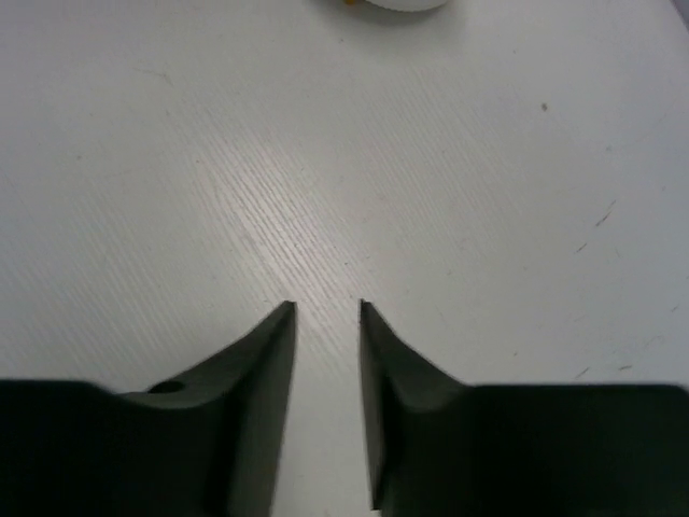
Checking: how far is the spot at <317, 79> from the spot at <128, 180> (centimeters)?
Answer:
Approx. 15.3 centimetres
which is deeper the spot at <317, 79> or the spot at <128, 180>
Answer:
The spot at <317, 79>
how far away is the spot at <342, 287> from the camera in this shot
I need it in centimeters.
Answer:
Approx. 29.9 centimetres
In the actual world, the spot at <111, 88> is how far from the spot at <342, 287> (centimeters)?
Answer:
Approx. 20.5 centimetres
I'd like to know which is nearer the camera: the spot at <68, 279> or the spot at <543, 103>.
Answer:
The spot at <68, 279>
